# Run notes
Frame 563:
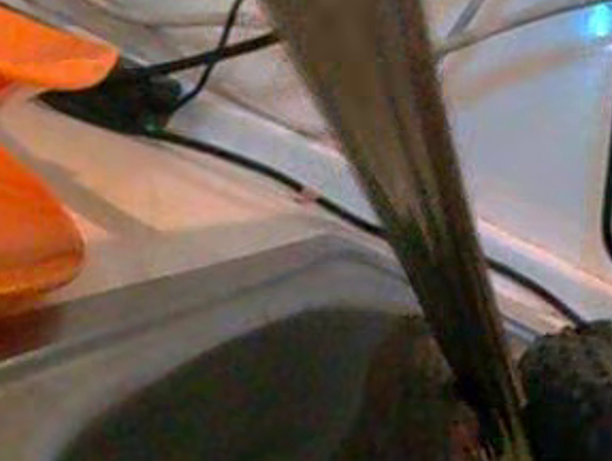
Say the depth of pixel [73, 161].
approx. 43.7 cm
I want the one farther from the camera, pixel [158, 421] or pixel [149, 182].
pixel [149, 182]
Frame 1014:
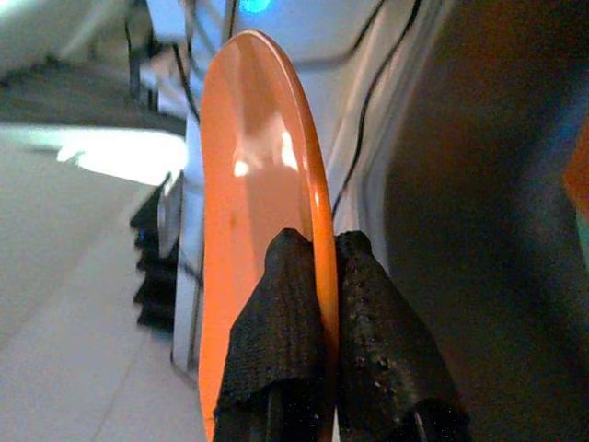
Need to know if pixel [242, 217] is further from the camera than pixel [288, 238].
yep
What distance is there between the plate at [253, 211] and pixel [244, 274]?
approx. 3.4 cm
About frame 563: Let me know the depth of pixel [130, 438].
approx. 24.6 cm
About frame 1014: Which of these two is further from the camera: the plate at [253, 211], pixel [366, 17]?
pixel [366, 17]
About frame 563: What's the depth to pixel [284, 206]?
approx. 52.2 cm
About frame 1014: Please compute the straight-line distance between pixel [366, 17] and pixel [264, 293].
approx. 41.9 cm
